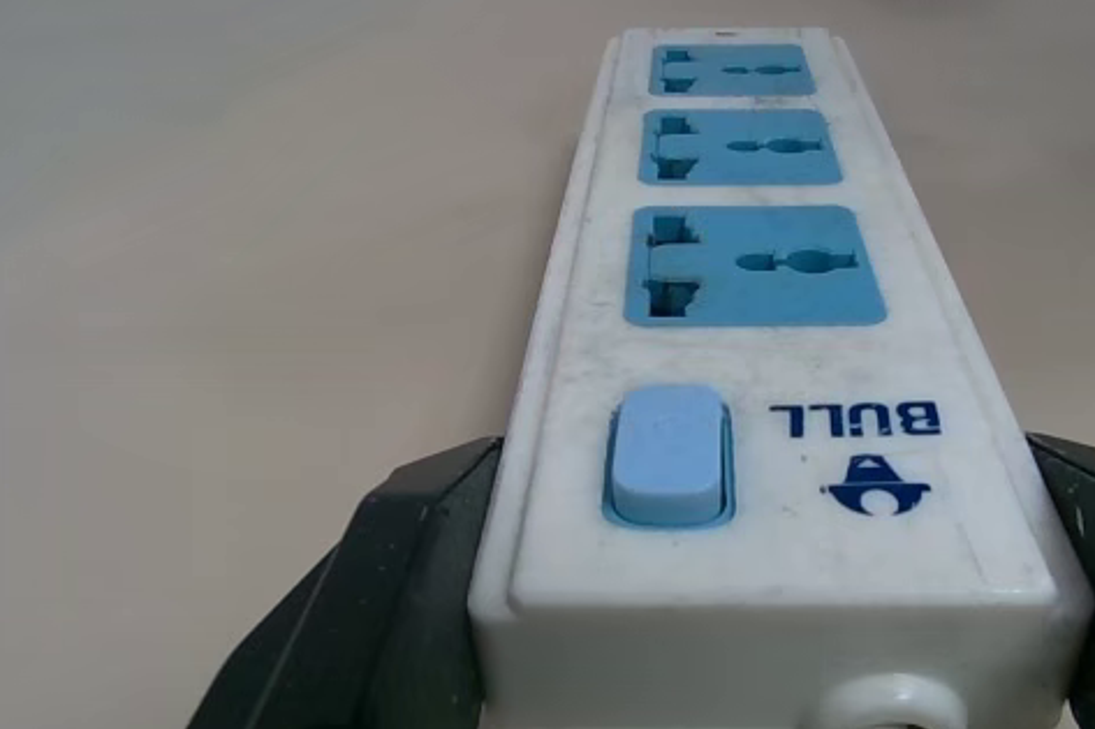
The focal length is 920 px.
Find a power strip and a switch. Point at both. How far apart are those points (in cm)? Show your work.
Power strip: at (776, 540), depth ≈ 8.4 cm
Switch: at (667, 447), depth ≈ 8.9 cm
Offset in the image plane ≈ 1.3 cm
Depth offset = 8.9 − 8.4 = 0.5 cm
Distance = √(offset in the image plane² + depth offset²) = √(1.3² + 0.5²) = 1.4 cm
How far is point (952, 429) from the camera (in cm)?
9.6
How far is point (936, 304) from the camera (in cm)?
11.8
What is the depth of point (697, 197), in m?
0.144
